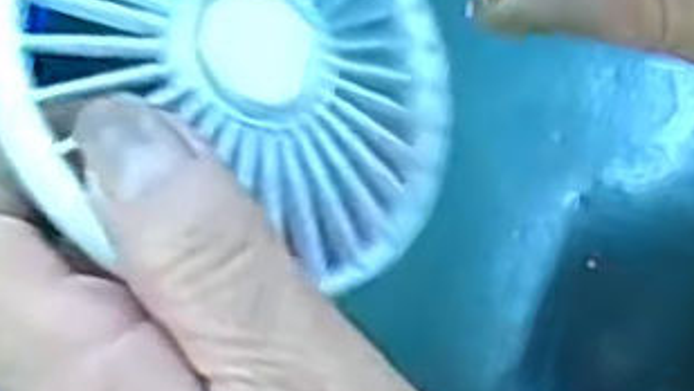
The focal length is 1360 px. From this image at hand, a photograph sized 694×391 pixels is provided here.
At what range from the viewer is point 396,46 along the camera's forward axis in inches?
10.25

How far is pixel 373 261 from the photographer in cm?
24.5

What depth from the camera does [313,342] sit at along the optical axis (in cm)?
19.8

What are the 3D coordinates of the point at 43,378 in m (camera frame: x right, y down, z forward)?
(-0.042, 0.025, 0.199)

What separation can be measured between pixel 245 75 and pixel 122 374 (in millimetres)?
61

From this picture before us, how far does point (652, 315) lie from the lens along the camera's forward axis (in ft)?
1.450

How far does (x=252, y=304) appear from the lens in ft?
0.646

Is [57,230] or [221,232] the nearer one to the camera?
[221,232]

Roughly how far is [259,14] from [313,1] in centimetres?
1.3

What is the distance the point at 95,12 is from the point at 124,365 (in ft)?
0.199

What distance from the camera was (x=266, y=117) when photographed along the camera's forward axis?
9.23 inches

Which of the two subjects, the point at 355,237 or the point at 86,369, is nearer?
the point at 86,369

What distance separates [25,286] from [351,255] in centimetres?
6.0

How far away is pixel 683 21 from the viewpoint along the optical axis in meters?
0.229

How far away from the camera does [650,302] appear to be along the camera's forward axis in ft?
1.453

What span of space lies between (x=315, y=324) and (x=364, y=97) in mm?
64

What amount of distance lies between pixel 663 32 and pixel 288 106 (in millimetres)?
66

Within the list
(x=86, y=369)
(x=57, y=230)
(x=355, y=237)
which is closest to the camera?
(x=86, y=369)

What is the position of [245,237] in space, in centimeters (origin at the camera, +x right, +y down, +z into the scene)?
(-1.4, 0.6, 20.1)

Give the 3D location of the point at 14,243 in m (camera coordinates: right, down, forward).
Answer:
(-0.050, 0.007, 0.213)

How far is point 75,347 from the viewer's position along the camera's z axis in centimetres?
19.9

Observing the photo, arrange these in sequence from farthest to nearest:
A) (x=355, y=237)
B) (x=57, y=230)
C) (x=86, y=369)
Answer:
(x=355, y=237) → (x=57, y=230) → (x=86, y=369)
